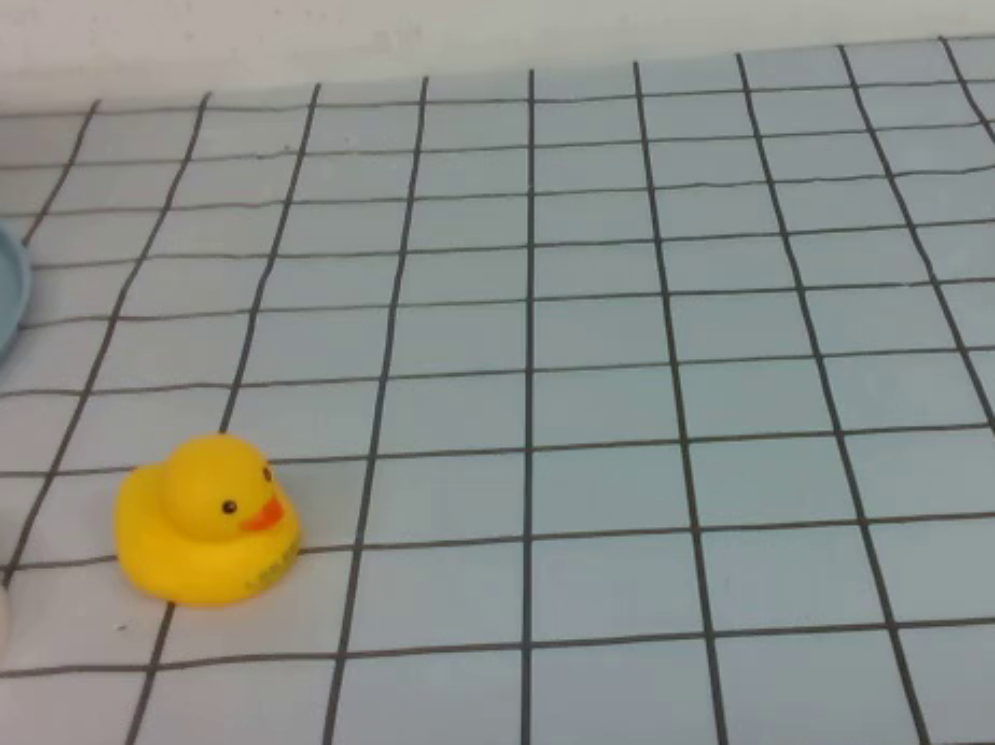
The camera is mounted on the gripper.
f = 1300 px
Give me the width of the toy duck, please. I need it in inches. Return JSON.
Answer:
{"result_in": 1.6}
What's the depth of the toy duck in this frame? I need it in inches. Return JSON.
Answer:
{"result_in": 11.4}
